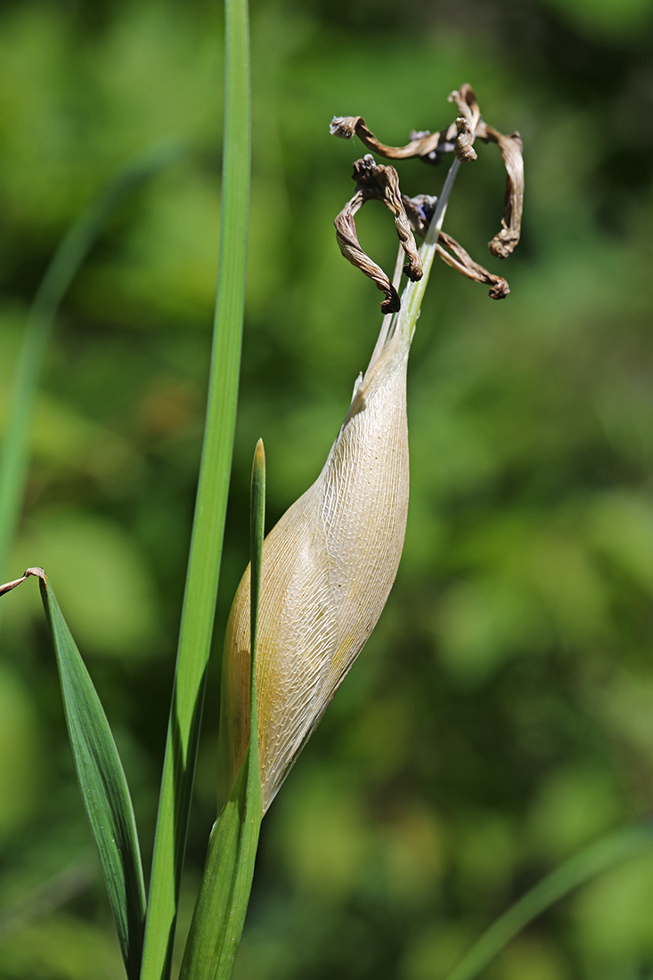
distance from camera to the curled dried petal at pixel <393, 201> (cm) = 11.5
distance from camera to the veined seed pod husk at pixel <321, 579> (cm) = 11.2
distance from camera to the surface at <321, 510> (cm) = 11.3
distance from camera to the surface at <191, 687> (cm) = 11.1
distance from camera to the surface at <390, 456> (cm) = 11.3
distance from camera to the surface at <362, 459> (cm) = 11.3
